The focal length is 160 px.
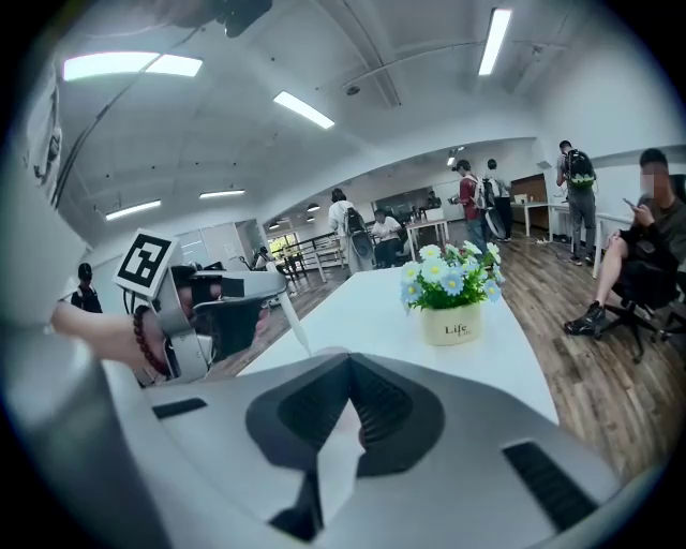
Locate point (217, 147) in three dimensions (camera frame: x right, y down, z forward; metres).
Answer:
(-2.853, -2.771, 2.463)

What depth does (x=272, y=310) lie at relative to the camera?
2786 mm

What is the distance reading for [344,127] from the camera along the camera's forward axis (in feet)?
9.628

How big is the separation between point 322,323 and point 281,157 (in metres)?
4.988

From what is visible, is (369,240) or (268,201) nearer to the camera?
(369,240)

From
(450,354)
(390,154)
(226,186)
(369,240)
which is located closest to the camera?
(450,354)

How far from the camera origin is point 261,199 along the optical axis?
466.4cm

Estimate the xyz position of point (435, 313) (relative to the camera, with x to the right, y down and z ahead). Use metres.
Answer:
(0.155, 0.071, 0.257)

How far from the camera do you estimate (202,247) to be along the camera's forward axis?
3.561m

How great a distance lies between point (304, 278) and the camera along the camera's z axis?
14.598 ft

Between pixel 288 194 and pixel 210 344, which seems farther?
pixel 288 194

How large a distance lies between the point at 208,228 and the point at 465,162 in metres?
5.939

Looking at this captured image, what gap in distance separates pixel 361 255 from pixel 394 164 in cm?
230.2

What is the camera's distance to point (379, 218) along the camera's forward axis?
2.916 metres

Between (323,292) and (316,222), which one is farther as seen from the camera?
(316,222)

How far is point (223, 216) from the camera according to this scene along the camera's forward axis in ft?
13.096

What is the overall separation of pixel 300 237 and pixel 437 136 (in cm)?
433.3

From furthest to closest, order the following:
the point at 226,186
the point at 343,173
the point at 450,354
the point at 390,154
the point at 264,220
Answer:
1. the point at 264,220
2. the point at 226,186
3. the point at 343,173
4. the point at 390,154
5. the point at 450,354

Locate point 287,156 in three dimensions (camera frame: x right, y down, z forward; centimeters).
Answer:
(-157.4, -314.2, 366.9)

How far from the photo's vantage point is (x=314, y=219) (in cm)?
458.0

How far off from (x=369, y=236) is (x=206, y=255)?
4.388m

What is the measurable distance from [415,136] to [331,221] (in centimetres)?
256.0

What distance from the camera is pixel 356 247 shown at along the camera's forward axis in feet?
7.780
